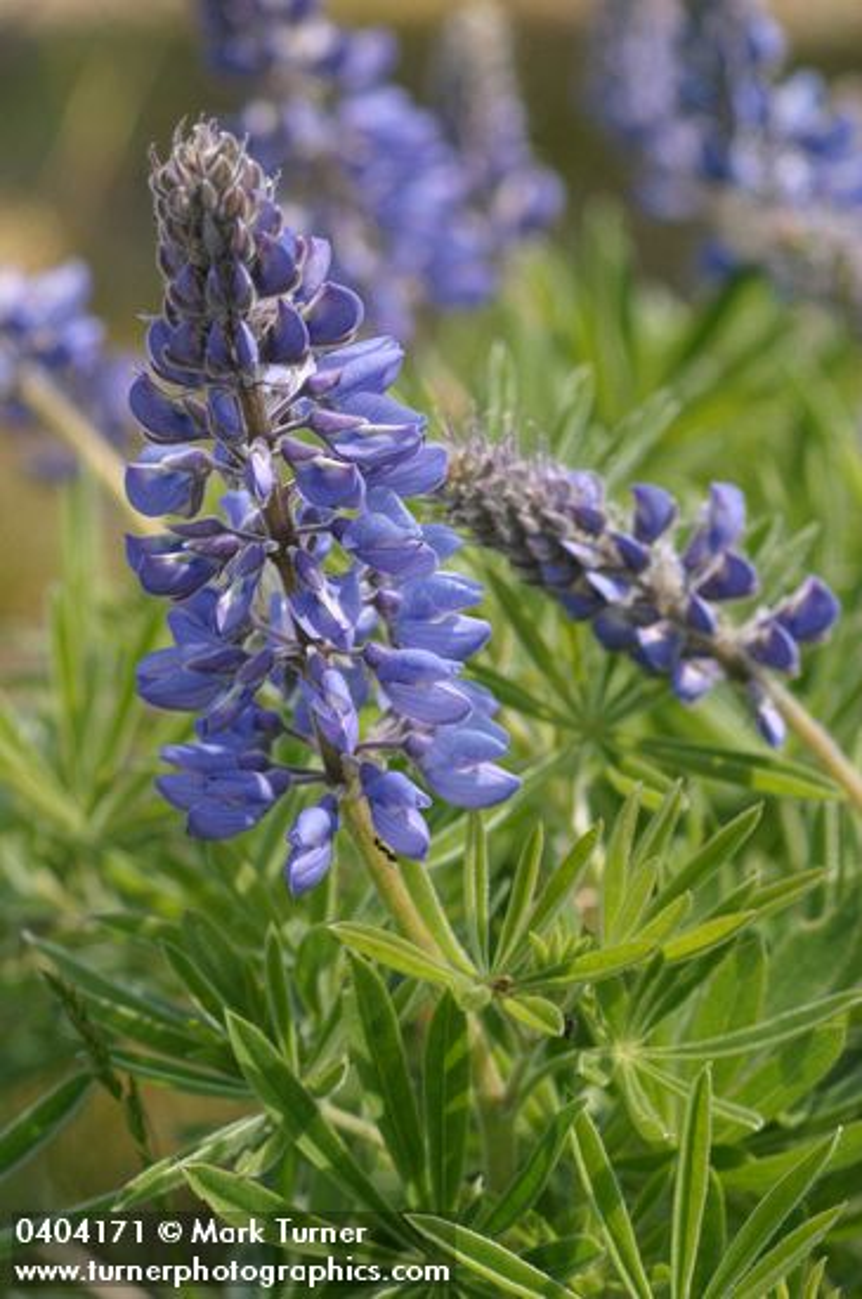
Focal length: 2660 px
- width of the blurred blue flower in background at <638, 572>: 0.034 metres
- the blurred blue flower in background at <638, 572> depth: 0.457 metres
